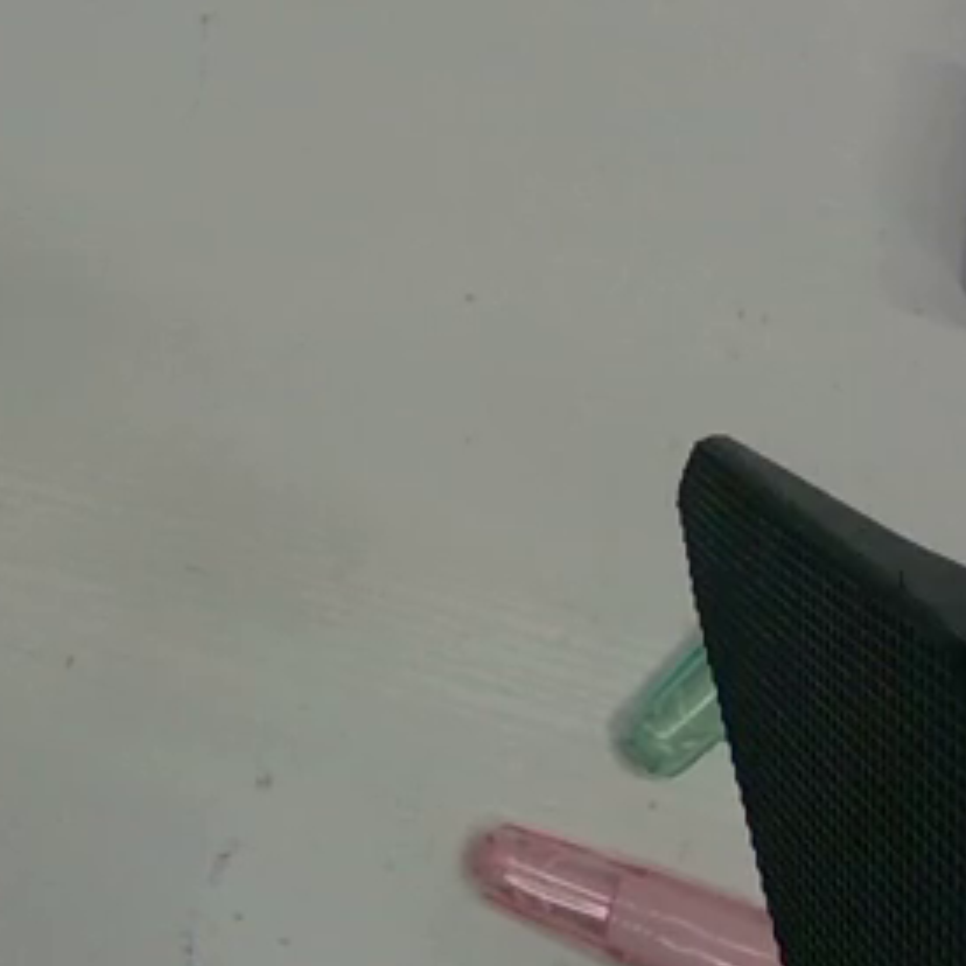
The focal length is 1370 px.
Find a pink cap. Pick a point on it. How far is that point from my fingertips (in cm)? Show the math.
Where the fingertips would meet: at (258, 541), depth ~ 14.8 cm
Pink cap: at (666, 925), depth ~ 35.5 cm
Ahead = object depth - fingertip depth = 35.5 - 14.8 = 20.7 cm
Right of the fingertips ~ 9.5 cm
Down from the fingertips ~ 13.5 cm
Straight-line distance = sqrt(ahead**2 + right**2 + down**2) = sqrt(20.7**2 + 9.5**2 + 13.5**2) = 26.5 cm
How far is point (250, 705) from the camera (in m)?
0.37
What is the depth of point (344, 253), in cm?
42.0
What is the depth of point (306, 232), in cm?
42.1
